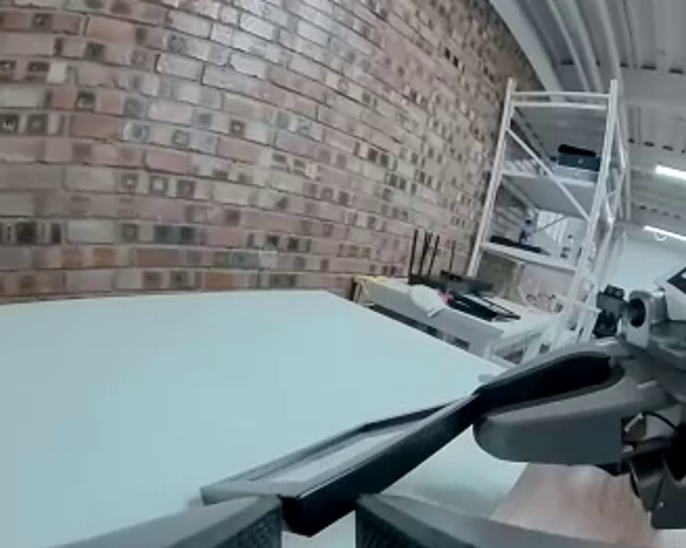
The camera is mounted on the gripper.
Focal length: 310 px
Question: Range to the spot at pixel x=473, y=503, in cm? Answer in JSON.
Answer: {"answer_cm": 18.2}

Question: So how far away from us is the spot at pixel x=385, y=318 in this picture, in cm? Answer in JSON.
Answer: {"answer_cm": 66.8}

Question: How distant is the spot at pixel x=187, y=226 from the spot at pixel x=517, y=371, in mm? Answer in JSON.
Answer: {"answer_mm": 811}

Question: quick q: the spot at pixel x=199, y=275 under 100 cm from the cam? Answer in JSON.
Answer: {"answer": true}

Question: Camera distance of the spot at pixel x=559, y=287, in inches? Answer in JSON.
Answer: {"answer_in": 98.9}

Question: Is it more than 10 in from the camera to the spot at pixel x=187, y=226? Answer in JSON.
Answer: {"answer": true}

